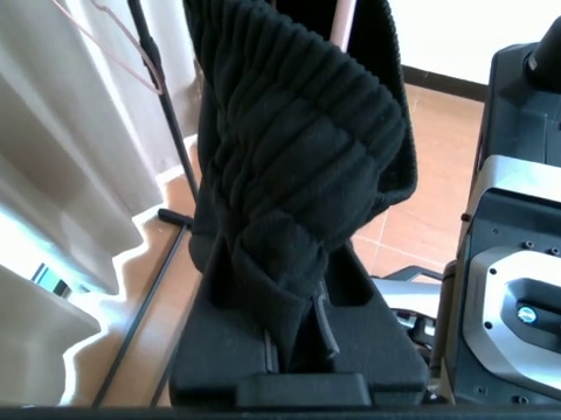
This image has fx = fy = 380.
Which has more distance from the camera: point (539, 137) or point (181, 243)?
Point (181, 243)

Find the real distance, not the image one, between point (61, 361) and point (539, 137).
1.264 meters

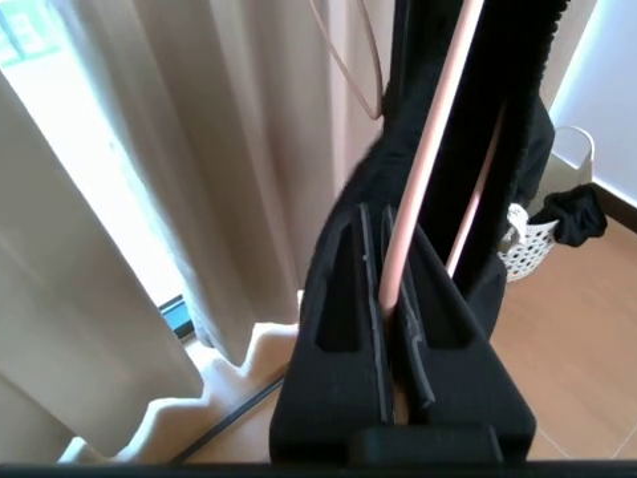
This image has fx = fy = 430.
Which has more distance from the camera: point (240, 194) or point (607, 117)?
Point (607, 117)

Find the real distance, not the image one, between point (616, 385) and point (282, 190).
1.039 meters

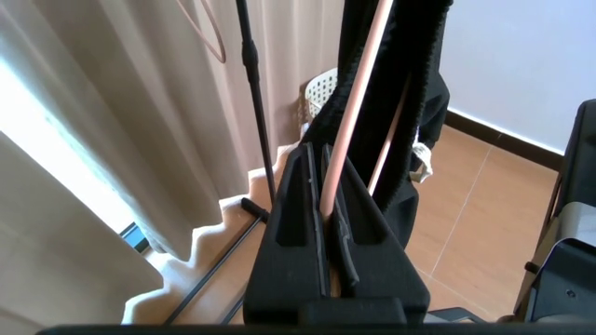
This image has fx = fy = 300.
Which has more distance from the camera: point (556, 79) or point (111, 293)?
Point (556, 79)

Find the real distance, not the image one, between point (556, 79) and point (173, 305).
1.722 meters

